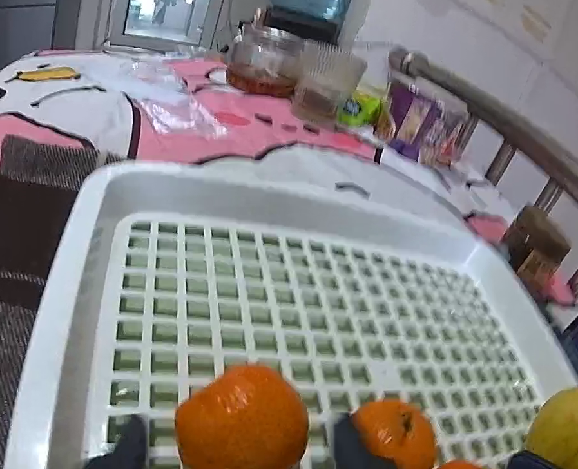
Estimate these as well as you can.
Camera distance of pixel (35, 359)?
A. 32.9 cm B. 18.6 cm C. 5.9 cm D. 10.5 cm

D

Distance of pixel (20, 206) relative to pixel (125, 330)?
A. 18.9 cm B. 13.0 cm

B

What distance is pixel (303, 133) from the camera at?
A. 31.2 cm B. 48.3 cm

B

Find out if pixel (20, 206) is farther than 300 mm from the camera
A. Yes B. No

B

